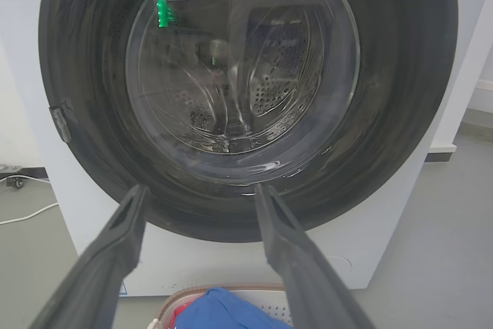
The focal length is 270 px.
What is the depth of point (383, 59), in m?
0.319
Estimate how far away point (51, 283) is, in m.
0.676
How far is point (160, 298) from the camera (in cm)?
62.1
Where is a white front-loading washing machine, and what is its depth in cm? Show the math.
Position in the image: (206, 90)
Edge pixels: (37, 140), (431, 140)
Size in the image = 431 − 37 = 394 px
Physical size ≈ 59.9 cm
Distance = focal length × physical size ÷ size in the image = 270 × 59.9 ÷ 394 = 41.0 cm
